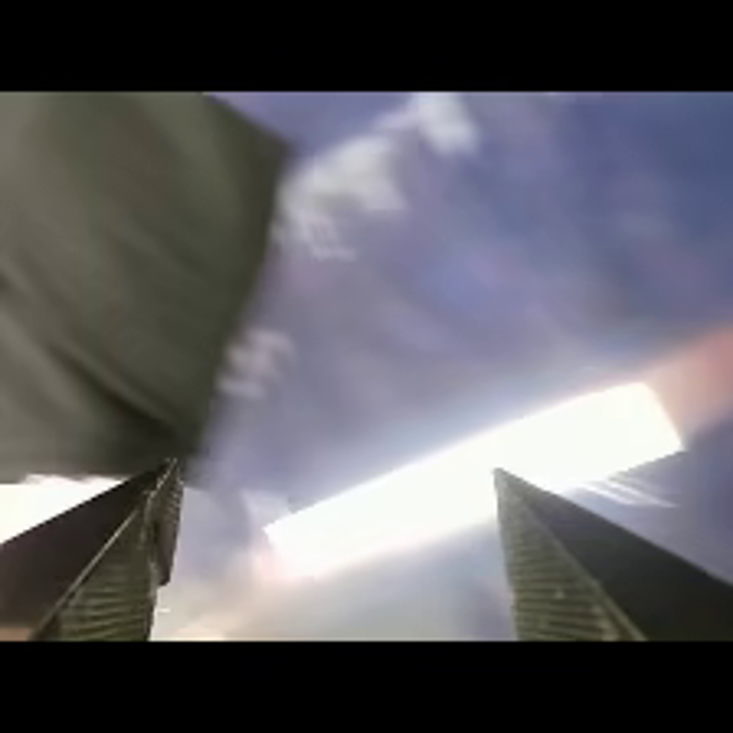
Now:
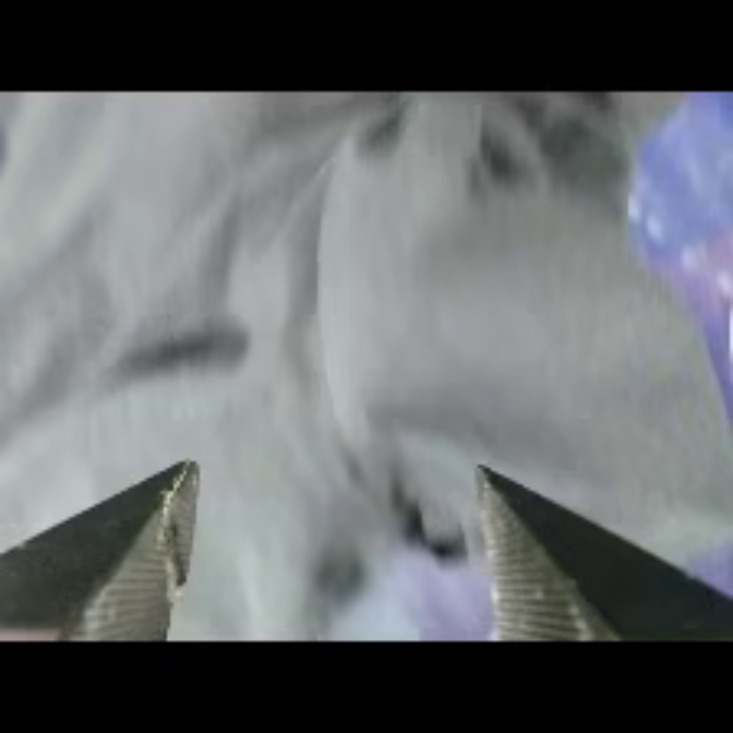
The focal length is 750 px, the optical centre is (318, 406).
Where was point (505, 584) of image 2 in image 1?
on the gripper
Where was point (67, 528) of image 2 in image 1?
on the gripper
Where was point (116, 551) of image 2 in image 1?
on the gripper
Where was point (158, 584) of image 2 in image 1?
on the gripper
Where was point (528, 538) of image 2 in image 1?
on the gripper
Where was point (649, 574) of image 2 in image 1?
on the gripper
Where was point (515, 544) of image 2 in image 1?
on the gripper
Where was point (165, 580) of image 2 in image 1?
on the gripper
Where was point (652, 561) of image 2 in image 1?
on the gripper
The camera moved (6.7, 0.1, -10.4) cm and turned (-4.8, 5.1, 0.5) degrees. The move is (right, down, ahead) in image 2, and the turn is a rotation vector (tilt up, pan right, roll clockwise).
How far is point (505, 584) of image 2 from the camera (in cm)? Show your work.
Same point in image 1: it moves with the camera, so can't triangulate
Depth ~ 14.9 cm
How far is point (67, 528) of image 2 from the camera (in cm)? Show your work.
Same point in image 1: it moves with the camera, so can't triangulate
Depth ~ 12.7 cm
